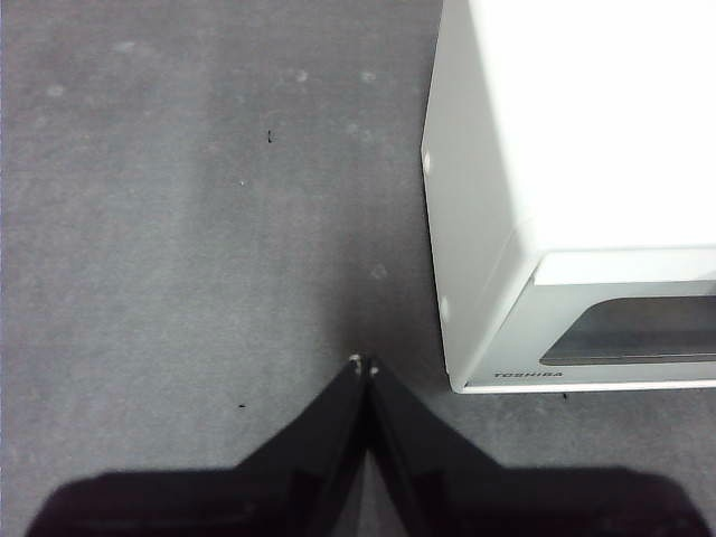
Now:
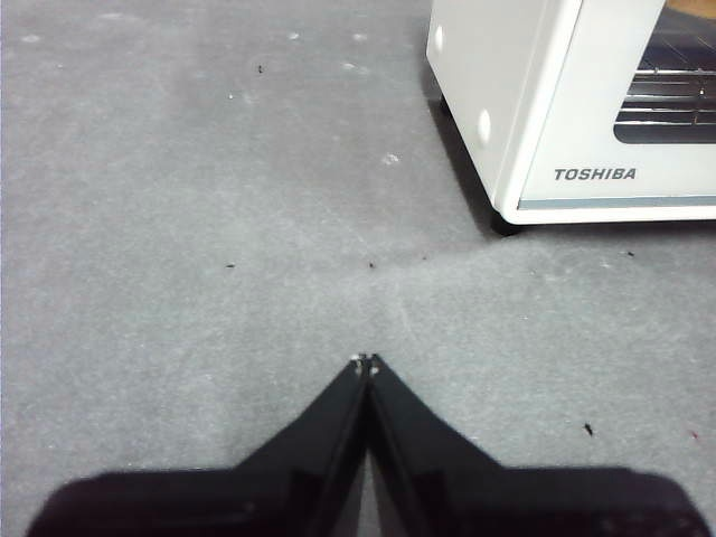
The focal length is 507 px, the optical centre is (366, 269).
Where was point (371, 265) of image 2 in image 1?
hidden
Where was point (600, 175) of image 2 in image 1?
[531, 375]
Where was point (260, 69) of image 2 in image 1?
[269, 137]
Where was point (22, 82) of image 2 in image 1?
[56, 162]
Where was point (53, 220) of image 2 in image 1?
[105, 353]
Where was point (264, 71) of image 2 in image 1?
[273, 139]
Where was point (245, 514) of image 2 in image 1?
on the gripper
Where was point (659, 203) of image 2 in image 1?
[583, 383]
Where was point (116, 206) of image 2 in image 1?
[152, 335]
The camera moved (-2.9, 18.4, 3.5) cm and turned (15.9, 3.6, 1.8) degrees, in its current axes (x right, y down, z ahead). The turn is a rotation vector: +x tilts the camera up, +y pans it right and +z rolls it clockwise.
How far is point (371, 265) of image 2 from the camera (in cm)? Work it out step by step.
Same point in image 1: hidden, so can't triangulate
Depth: about 26.6 cm
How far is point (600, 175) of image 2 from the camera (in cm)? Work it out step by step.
Same point in image 1: (531, 375)
Lens distortion: small
Corrected for the turn = (531, 375) rotated by (-15.9, -3.6, -1.8) degrees = (517, 526)
Shift in y = 526 - 175 = 351 px
Pixels from centre = 526 - 269 = 257 px
Depth = (focal length * move down - pixels from centre * move ahead) / shift = (507 * 18.4 - 257 * 3.5) / 351 = (9328.8 - 899.5) / 351 = 8429.3 / 351 = 24.0 cm
